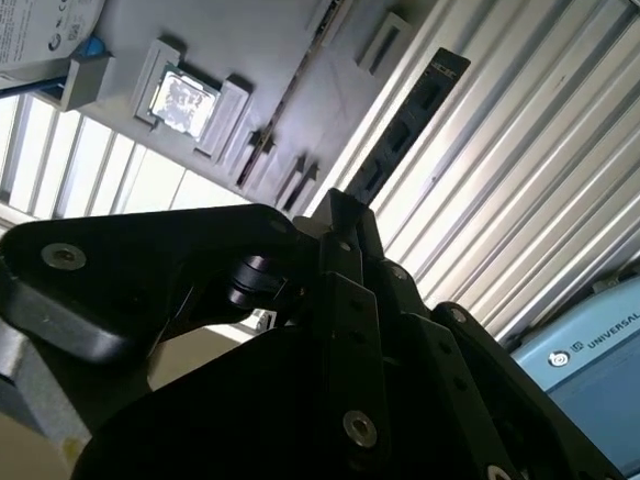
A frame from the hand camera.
Which is further off, the ram at pixel x=406, y=124 or the spot at pixel x=449, y=278?

The spot at pixel x=449, y=278 is the farther one.

Give me the range from the camera to the spot at pixel x=89, y=138. Use millimetres.

That's 312 mm.

What distance is the spot at pixel x=468, y=268 from the camera at? Use millimetres.

Around 353 mm.

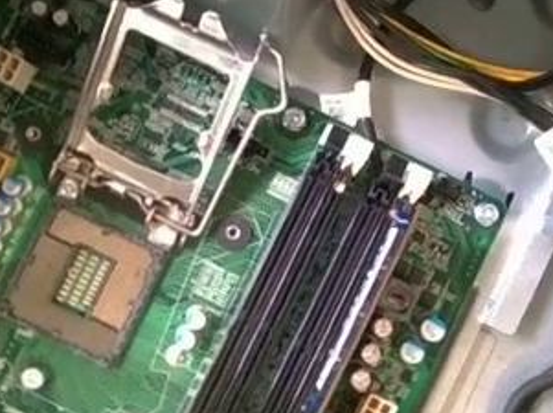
Give me the range from the camera to the spot at pixel x=383, y=272. Use millimetres.

That's 213 mm.

What distance is the spot at pixel x=283, y=111 from the camera at? Use millimetres.

Around 247 mm.

